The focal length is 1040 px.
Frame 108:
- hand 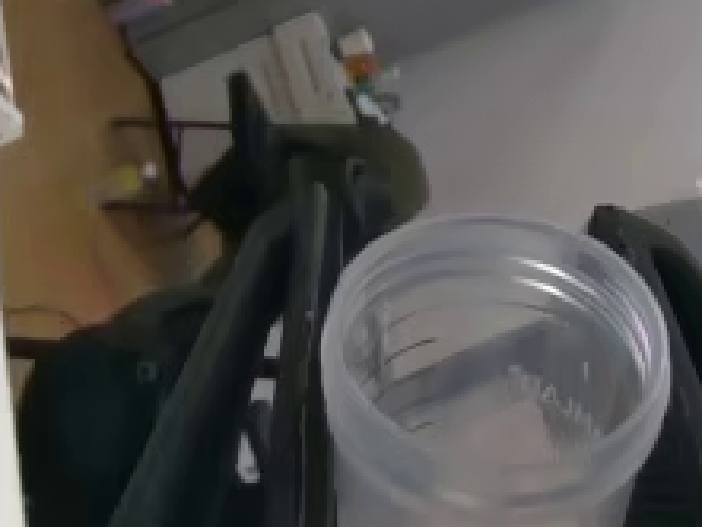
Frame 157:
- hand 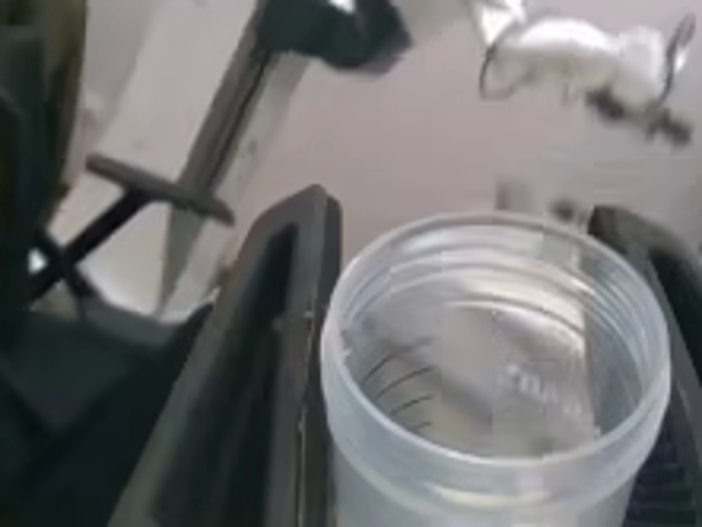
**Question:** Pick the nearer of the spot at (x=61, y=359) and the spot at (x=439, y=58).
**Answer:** the spot at (x=61, y=359)

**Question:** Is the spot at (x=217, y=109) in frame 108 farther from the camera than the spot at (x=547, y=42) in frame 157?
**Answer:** yes

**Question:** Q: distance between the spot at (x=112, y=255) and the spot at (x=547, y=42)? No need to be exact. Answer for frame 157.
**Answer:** approximately 1.0 m

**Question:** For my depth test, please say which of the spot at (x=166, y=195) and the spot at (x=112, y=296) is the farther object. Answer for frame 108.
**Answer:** the spot at (x=166, y=195)

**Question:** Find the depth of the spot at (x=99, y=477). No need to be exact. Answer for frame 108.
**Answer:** approximately 1.0 m

